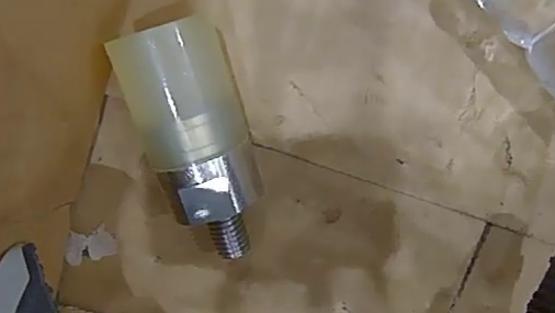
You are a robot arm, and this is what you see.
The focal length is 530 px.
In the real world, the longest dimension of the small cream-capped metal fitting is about two inches.
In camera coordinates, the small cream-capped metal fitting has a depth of five inches.
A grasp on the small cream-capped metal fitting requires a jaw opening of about one inch.
